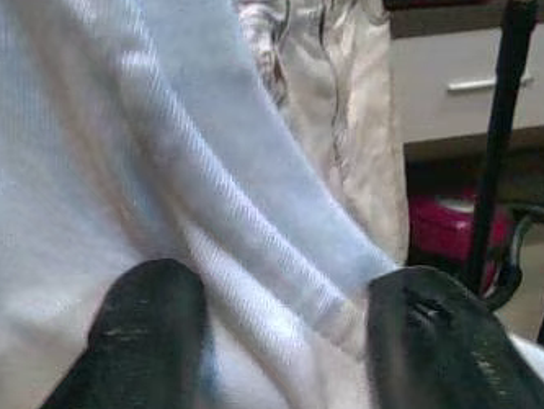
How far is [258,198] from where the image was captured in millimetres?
98

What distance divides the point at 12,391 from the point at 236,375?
0.127ft

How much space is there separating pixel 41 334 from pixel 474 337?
0.07 meters

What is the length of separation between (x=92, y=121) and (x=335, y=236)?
0.04m

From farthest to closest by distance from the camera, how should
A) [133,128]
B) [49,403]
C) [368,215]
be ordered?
[368,215] > [133,128] > [49,403]

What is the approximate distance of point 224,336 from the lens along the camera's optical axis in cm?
9.9

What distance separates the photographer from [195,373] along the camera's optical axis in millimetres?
80

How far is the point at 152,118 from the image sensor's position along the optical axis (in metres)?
0.09

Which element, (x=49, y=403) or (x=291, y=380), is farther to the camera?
(x=291, y=380)

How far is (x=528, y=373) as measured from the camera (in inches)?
2.83

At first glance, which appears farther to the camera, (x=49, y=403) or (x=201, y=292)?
(x=201, y=292)

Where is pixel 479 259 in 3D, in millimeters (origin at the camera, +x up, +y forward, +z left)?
(-65, 781, -241)

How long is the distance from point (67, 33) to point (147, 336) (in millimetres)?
43

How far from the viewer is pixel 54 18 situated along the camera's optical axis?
0.09 metres

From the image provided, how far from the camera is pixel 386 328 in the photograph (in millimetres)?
92

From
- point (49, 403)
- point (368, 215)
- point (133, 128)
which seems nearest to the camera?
point (49, 403)

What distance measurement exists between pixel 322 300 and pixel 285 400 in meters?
0.02

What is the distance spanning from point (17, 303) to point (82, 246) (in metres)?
0.01

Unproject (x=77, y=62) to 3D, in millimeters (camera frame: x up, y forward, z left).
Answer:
(19, 91, 27)

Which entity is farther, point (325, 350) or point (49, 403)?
point (325, 350)

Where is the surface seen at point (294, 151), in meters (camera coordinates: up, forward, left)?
(0.008, 0.098, -0.003)

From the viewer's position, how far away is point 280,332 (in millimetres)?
98

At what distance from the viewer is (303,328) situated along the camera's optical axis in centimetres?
10.0
